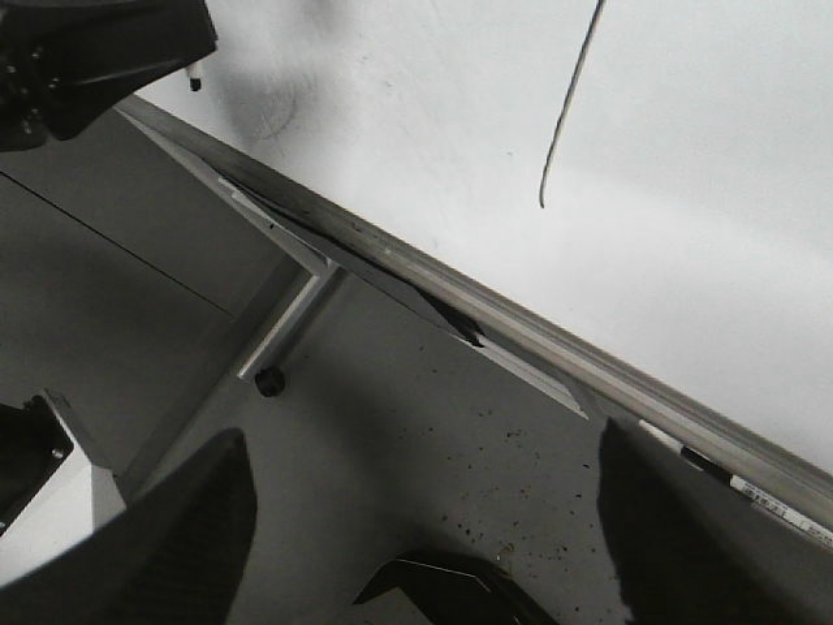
- Exercise: find the lateral displacement from the fingertips to the downstroke at (573, 106). Measure in m.
- Right by 0.058 m.
- Looking through the gripper camera, what's the vertical distance between the gripper's aim line and the downstroke at (573, 106)? Measure in m.
- Up by 0.054 m.
- Is the gripper lined up with the strip at (547, 339) to within 0.04 m?
- No.
- Determine the axial distance between the fingertips and the downstroke at (573, 106). Measure in m.
- 0.151 m.
- From the tips of the fingers, how far forward along the approach axis is the strip at (547, 339)? Measure in m.
- 0.165 m.
